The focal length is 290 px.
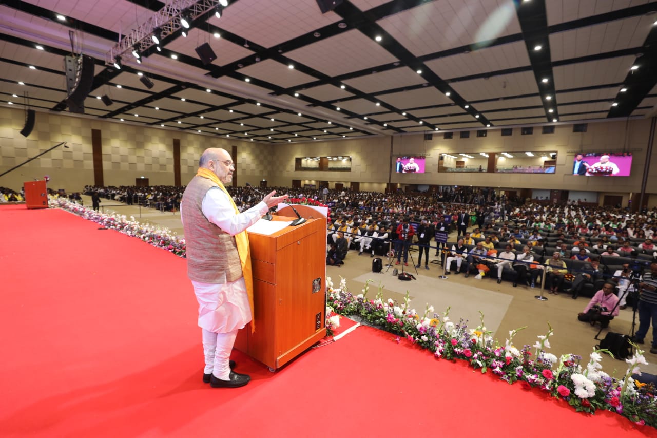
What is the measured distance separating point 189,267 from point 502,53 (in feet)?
40.9

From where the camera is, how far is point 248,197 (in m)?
21.4

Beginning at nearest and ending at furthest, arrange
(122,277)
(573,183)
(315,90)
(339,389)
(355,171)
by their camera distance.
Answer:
(339,389) < (122,277) < (315,90) < (573,183) < (355,171)

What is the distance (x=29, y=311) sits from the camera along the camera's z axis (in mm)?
3352

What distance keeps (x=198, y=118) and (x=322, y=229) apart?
24715 mm

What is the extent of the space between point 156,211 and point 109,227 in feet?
36.0

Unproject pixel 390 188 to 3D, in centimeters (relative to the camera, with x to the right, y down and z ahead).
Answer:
(628, -313, 2986)

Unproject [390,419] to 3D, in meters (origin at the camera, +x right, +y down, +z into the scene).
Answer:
(0.42, 1.35, 1.98)

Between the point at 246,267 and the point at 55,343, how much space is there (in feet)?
7.12

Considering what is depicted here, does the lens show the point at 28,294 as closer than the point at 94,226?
Yes

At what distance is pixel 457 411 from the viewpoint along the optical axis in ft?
6.80

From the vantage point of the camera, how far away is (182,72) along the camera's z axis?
13.1m

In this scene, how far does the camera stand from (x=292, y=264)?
92.3 inches

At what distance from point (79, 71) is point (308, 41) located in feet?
22.9

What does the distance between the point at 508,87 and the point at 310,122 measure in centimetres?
1428

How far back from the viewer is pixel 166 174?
1184 inches

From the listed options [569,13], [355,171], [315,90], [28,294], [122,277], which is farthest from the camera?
[355,171]

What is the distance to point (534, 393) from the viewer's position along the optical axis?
2.32 metres

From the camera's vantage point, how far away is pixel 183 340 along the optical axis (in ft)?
9.46

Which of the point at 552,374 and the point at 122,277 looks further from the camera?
the point at 122,277

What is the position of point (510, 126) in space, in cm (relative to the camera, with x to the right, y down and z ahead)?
(1396, -711, 2250)

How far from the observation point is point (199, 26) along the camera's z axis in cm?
876
